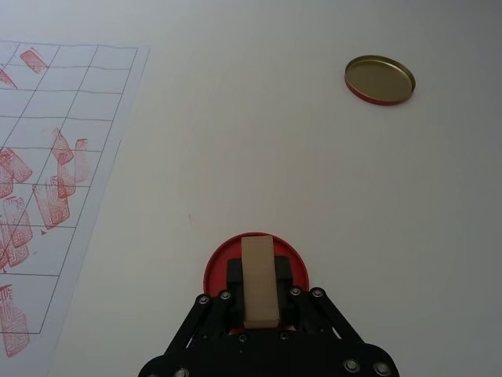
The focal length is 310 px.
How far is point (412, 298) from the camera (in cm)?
21.6
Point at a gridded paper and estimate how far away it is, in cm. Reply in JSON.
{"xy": [67, 94], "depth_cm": 26.4}
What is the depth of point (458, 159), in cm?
25.5
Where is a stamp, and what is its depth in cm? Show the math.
Location: (12, 318)
Edges: (5, 285), (19, 352)
Size in the image = √((19 − 5)² + (352 − 285)²) = 68 px
Actual size ≈ 4.4 cm
Distance from the camera = focal length × actual size ÷ size in the image = 310 × 4.4 ÷ 68 = 20.1 cm
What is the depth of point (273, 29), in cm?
31.1
